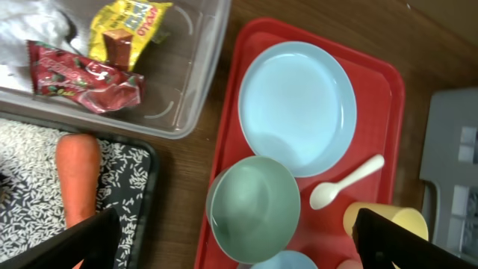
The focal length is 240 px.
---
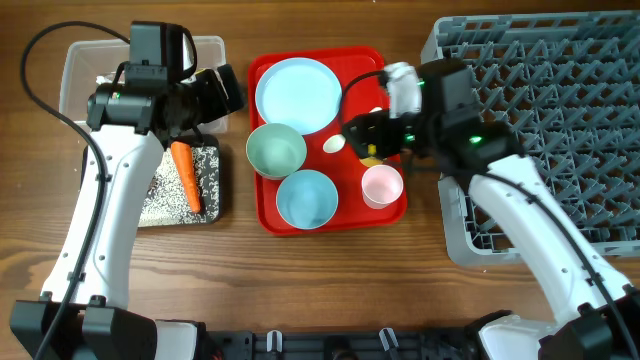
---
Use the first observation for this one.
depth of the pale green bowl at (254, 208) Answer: The depth is 0.323 metres.
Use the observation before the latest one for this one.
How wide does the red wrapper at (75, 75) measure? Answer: About 0.047 metres across.
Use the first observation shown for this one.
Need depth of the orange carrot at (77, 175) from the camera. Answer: The orange carrot at (77, 175) sits about 0.233 metres away.
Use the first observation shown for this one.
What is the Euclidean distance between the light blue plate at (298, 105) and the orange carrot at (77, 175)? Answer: My estimate is 0.281 metres.
